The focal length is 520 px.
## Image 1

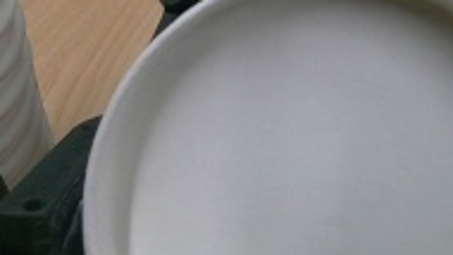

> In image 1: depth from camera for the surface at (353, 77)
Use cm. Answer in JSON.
{"estimate_cm": 7}
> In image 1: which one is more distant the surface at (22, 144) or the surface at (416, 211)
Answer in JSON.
{"estimate": "surface at (22, 144)"}
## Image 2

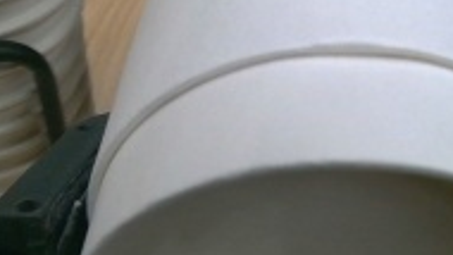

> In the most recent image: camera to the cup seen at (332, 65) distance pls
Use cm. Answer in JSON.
{"estimate_cm": 6}
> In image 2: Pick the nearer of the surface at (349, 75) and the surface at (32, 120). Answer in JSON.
{"estimate": "surface at (349, 75)"}
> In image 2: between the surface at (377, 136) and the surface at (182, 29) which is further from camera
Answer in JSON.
{"estimate": "surface at (182, 29)"}
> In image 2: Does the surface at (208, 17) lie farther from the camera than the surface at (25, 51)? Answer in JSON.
{"estimate": false}
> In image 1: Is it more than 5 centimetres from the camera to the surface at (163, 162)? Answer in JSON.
{"estimate": true}
